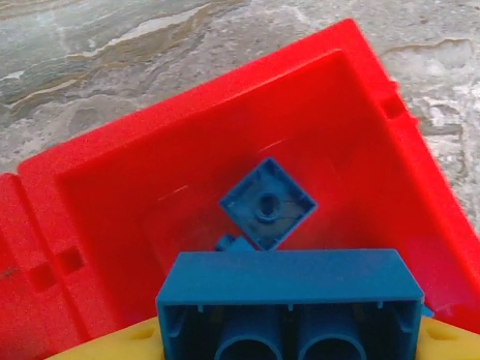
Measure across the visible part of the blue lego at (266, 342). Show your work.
Actual size: about 4.5 cm
Edges: (165, 344), (416, 341)
Size in pixels = sqrt((416 - 165)^2 + (344 - 341)^2) = 251 px
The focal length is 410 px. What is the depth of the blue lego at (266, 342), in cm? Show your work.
Depth = focal length * actual size / size in pixels = 410 * 4.5 / 251 = 7.4 cm
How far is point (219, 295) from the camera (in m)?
0.073
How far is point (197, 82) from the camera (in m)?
0.213
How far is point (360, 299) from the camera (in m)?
0.072
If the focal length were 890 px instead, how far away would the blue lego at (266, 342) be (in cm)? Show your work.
Depth = focal length * actual size / size in pixels = 890 * 4.5 / 251 = 16.0 cm
